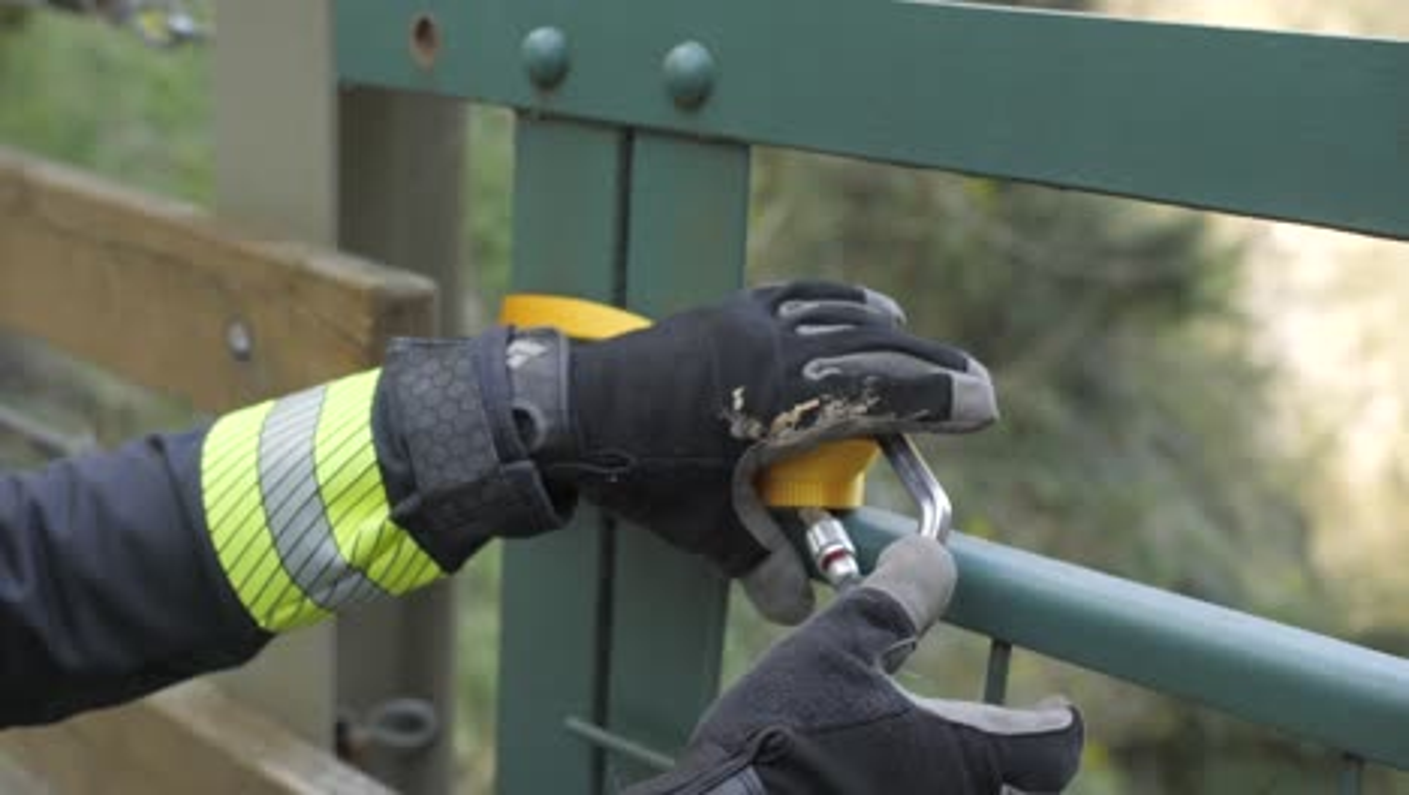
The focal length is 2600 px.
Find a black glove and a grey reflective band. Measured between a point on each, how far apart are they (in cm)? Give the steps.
Black glove: pixel (751, 417), depth ≈ 111.8 cm
Grey reflective band: pixel (305, 507), depth ≈ 119.5 cm
Gap in the image plane ≈ 20.8 cm
Depth gap = 119.5 - 111.8 = 7.7 cm
Straight-line distance = √(gap in the image plane² + depth gap²) = √(20.8² + 7.7²) = 22.2 cm
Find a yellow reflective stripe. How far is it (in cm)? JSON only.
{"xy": [248, 525], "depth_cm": 119.5}
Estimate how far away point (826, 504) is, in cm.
115.9
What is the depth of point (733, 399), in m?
1.120
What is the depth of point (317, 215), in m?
1.424
